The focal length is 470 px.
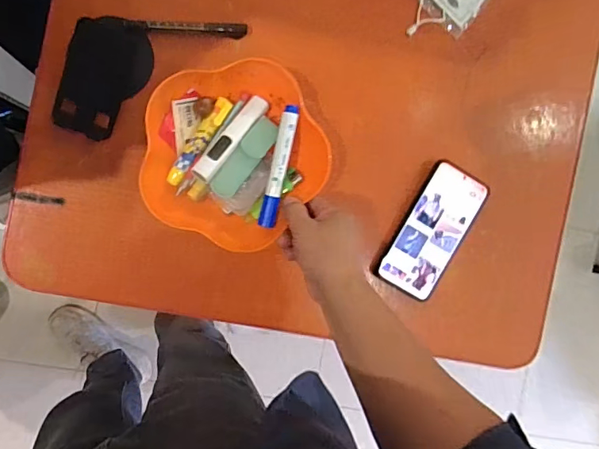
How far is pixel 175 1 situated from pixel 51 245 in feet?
1.005

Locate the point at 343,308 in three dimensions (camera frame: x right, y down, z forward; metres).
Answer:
(0.035, 0.072, 0.425)

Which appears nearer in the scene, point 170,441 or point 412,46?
point 170,441

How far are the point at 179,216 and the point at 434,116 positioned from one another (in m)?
0.336

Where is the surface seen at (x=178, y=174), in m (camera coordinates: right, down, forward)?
(-0.129, -0.053, 0.482)

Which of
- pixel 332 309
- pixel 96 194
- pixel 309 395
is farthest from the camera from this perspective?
pixel 309 395

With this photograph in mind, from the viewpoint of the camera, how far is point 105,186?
48.8 cm

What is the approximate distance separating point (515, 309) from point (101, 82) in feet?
1.910

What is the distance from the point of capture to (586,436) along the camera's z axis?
159.7 cm

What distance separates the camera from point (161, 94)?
44.2 cm

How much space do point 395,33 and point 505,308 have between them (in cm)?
38.0

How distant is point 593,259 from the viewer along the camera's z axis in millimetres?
1535

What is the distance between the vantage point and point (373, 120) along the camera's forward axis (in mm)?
580

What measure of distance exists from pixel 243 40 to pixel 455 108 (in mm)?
275

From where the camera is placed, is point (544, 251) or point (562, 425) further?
point (562, 425)

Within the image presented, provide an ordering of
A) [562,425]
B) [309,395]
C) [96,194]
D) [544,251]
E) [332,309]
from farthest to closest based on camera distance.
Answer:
1. [562,425]
2. [544,251]
3. [309,395]
4. [96,194]
5. [332,309]

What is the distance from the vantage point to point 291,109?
1.584 ft

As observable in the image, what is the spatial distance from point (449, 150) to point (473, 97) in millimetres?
71

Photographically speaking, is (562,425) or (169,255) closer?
(169,255)

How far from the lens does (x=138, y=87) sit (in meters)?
0.483

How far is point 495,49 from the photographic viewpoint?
62.2 centimetres

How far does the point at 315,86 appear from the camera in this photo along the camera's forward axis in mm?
551

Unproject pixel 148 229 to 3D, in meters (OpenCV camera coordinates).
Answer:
(-0.173, 0.006, 0.514)
